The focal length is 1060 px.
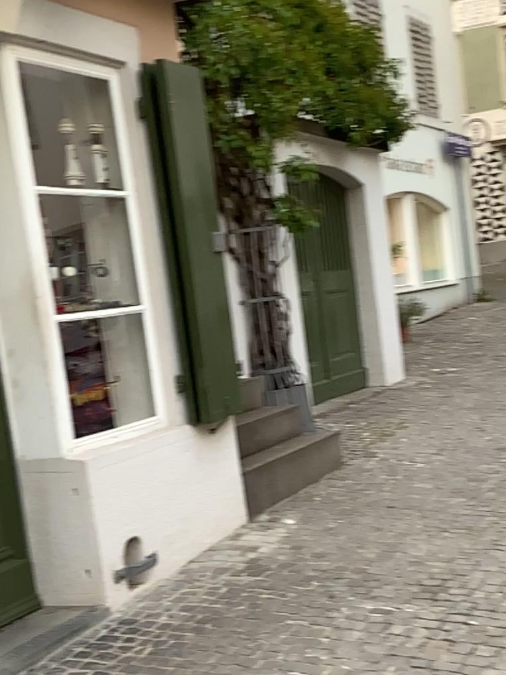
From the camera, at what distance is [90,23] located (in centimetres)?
465

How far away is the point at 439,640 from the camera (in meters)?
3.70

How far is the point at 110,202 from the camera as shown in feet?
16.1

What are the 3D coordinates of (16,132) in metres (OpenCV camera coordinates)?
(-0.95, -0.82, 4.43)

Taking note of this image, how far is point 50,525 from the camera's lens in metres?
4.40

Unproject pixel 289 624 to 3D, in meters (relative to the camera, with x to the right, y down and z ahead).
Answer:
(0.14, 1.10, 4.00)

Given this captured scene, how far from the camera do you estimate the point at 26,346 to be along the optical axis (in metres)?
4.48

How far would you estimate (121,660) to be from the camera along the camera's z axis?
384 centimetres

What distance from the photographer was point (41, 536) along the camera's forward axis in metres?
4.43

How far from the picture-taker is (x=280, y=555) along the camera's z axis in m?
4.86

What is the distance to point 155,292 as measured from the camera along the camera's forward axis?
16.4 feet

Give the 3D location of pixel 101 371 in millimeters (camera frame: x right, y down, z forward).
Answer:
(-685, 158, 4866)
